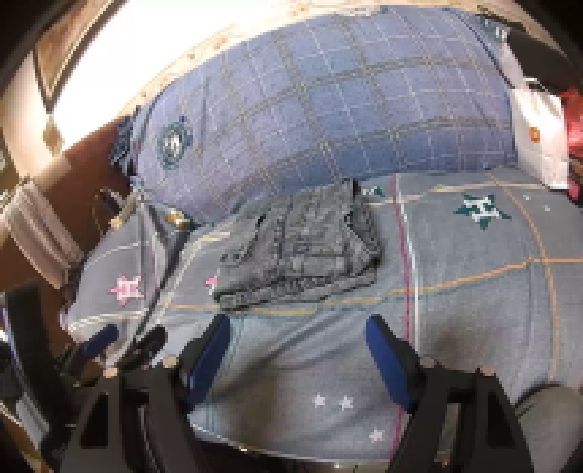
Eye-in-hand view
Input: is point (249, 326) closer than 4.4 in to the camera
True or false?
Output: false
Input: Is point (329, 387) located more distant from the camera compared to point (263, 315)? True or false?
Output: false
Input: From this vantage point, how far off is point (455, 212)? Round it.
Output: The camera sees point (455, 212) at a depth of 11 in.
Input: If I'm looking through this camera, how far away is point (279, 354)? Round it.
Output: From where the picture was taken, point (279, 354) is about 9 in away.
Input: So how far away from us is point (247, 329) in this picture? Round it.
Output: Point (247, 329) appears at a camera distance of 11 in.
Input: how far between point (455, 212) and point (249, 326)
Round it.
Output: distance from point (455, 212) to point (249, 326) is roughly 14 in
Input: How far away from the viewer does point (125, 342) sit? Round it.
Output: From where the picture was taken, point (125, 342) is about 13 in away.
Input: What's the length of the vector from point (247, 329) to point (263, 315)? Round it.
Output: distance from point (247, 329) to point (263, 315) is roughly 1 in
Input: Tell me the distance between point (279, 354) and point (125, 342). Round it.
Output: The Euclidean distance from point (279, 354) to point (125, 342) measures 13 in.
